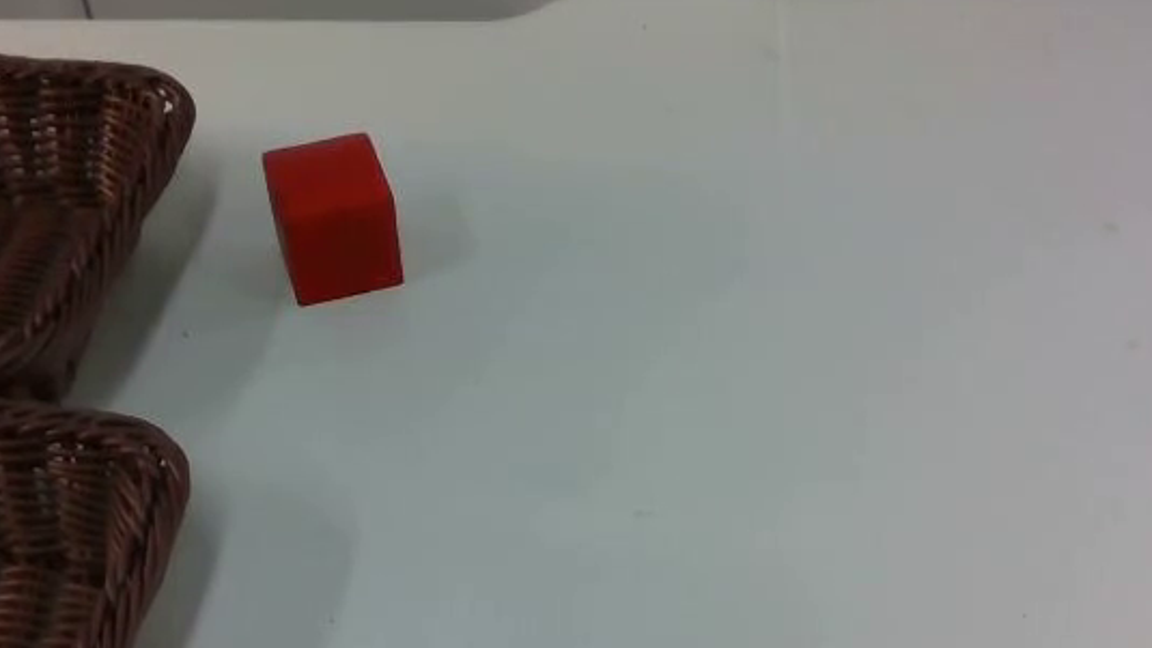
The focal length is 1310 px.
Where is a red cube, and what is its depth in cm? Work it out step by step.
Pixel: (332, 216)
Opposite edges: (319, 141), (353, 295)
Size in pixels = √((353 - 319)² + (295 - 141)²) = 158 px
Real size ≈ 6.7 cm
Distance = focal length × real size / size in pixels = 1310 × 6.7 / 158 = 55.6 cm
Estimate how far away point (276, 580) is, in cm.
48.4
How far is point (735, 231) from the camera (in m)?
0.60
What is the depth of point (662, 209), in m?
0.61
